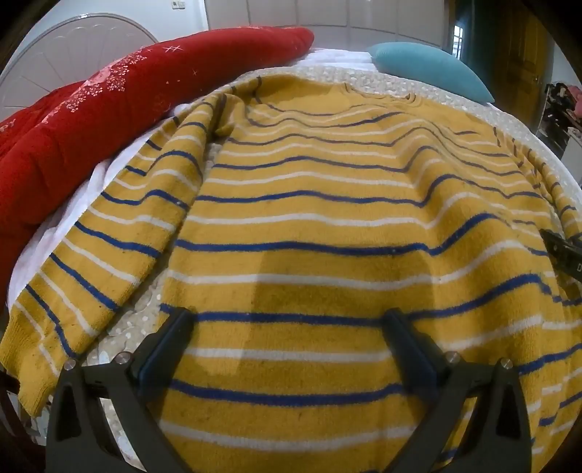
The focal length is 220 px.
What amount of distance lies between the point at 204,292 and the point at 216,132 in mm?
179

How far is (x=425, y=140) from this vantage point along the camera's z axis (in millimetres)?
144

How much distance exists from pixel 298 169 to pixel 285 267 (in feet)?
0.264

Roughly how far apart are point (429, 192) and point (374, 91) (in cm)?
34.3

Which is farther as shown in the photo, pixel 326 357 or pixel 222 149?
pixel 222 149

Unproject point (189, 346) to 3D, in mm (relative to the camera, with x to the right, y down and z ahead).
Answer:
(-46, 48, 92)

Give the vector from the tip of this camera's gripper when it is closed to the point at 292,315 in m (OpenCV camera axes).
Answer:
(0.003, -0.003, -0.032)

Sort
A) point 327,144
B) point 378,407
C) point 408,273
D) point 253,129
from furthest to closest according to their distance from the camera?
1. point 253,129
2. point 327,144
3. point 408,273
4. point 378,407

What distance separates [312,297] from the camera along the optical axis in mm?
102

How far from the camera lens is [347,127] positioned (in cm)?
20.4

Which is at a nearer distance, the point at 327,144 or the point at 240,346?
the point at 240,346

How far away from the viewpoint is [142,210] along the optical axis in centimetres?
13.7

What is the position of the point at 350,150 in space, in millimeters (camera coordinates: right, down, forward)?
(55, -82, 177)

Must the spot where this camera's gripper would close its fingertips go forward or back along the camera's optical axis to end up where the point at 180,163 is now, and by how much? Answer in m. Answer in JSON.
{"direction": "forward", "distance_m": 0.024}

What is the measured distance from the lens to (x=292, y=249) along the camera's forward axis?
0.388 ft

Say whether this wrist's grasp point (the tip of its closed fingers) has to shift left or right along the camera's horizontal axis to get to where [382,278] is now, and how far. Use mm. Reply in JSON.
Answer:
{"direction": "right", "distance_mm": 49}

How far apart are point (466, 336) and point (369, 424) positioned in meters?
0.061

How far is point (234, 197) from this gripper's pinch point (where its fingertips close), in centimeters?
7.9

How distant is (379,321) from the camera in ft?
0.317

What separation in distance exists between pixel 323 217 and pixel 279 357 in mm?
83

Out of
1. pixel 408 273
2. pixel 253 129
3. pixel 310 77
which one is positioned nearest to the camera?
pixel 408 273

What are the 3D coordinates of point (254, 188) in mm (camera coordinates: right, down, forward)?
(-23, -40, 154)

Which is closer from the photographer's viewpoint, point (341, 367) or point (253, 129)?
point (341, 367)

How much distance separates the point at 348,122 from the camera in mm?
210

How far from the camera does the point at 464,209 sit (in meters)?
0.100

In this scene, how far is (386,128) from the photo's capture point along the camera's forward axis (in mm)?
189

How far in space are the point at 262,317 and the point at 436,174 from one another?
143mm
